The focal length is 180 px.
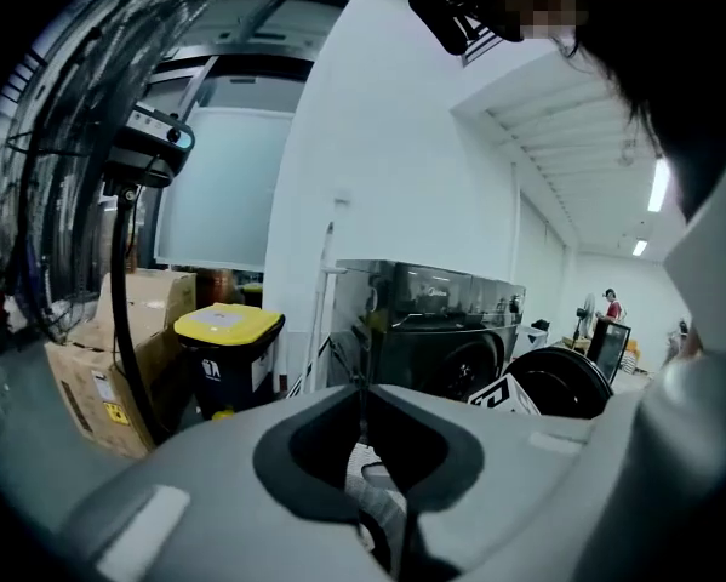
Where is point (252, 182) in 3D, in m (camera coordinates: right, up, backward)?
(-0.755, 0.753, -1.046)

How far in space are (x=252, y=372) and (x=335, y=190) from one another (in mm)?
992

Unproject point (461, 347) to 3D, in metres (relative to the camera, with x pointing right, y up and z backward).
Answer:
(0.244, -0.139, -0.410)

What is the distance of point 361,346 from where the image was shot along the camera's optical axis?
434mm

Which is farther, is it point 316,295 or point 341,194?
point 341,194

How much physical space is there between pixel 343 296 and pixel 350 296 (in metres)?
0.09

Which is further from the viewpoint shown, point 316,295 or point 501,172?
point 501,172

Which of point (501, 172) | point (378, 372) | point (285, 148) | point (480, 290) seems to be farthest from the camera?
point (501, 172)

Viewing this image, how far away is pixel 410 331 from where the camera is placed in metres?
0.35

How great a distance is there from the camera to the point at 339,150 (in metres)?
0.92

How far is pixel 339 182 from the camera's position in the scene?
0.95 meters

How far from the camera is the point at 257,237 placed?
44.41 inches

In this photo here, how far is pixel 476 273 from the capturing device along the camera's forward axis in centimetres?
149.6

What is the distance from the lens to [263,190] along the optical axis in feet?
3.55

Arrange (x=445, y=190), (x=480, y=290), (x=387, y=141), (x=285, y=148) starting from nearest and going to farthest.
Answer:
(x=480, y=290) < (x=285, y=148) < (x=387, y=141) < (x=445, y=190)

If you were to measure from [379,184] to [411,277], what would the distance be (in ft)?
3.10

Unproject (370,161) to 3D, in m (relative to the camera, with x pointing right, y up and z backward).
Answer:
(0.045, 0.794, -0.993)

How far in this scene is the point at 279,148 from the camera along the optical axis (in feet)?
3.46

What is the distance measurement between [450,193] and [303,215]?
3.609ft

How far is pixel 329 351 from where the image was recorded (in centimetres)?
80.6

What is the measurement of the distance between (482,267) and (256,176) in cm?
199.0

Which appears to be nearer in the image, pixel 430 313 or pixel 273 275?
pixel 430 313

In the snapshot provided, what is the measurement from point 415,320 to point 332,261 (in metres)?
0.76
